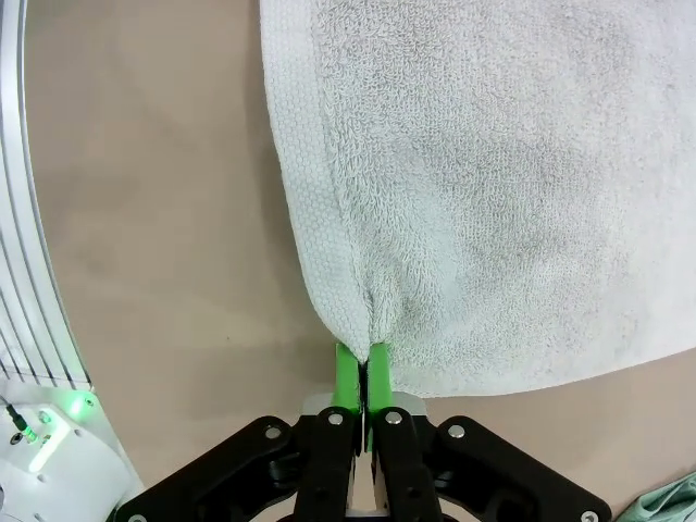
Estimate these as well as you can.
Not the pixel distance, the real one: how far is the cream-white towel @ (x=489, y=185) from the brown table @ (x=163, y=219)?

Approx. 120 millimeters.

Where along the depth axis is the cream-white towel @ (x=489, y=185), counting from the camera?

Approx. 131 millimeters.

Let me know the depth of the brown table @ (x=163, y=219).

Approx. 137 millimeters.

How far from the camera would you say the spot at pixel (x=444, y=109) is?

Approx. 120 millimeters.

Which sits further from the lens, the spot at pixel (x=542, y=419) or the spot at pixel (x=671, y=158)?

The spot at pixel (x=542, y=419).

